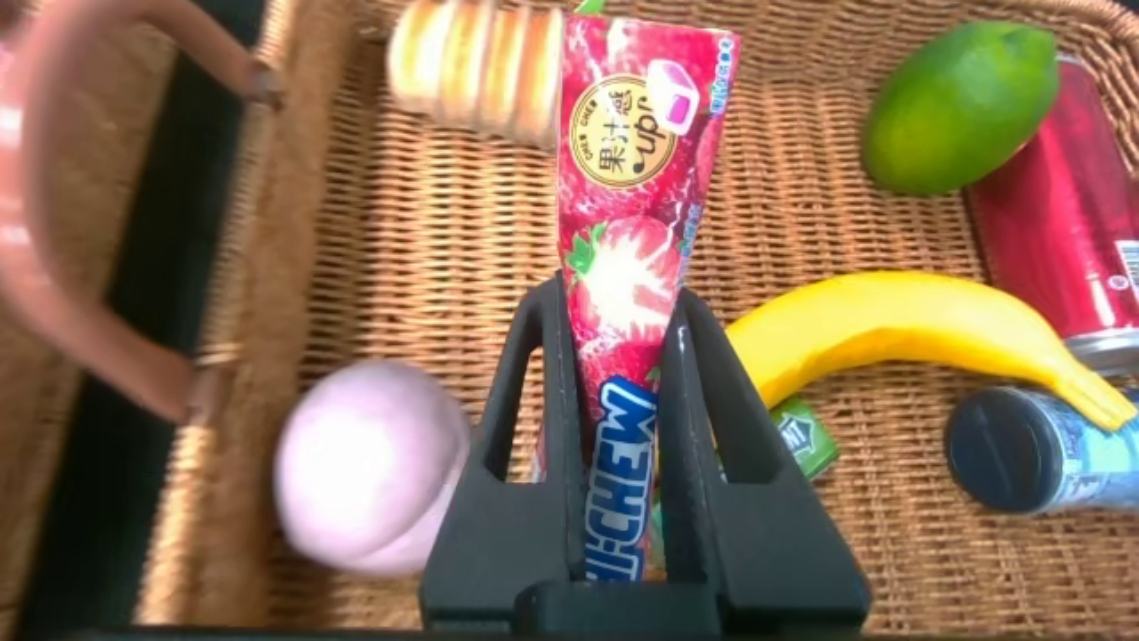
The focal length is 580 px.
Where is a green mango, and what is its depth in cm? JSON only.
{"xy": [963, 104], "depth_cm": 23.8}
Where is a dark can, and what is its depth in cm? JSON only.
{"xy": [1043, 451], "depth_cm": 20.8}
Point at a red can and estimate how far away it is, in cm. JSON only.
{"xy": [1068, 225], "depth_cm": 24.9}
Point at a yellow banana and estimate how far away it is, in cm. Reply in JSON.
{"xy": [908, 330], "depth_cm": 22.6}
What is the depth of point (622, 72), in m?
0.091
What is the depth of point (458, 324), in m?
0.243
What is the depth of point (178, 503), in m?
0.147
